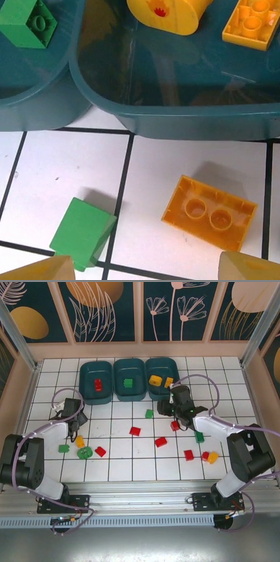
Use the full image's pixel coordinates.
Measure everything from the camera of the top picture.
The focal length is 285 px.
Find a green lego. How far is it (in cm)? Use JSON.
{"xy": [27, 21], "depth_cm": 24.6}
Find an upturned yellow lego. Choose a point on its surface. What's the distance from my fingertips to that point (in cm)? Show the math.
Where the fingertips would meet: at (144, 269), depth: about 9.3 cm
Upturned yellow lego: at (210, 211), depth: about 16.9 cm
Forward = object depth - fingertip depth = 16.9 - 9.3 = 7.6 cm
Right of the fingertips: about 4.1 cm
Down from the fingertips: about -0.6 cm
Straight-line distance = sqrt(forward^2 + right^2 + down^2) = sqrt(7.6^2 + 4.1^2 + (-0.6)^2) = 8.7 cm
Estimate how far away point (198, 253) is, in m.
0.183
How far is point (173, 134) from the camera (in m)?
0.189
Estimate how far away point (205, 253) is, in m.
0.182
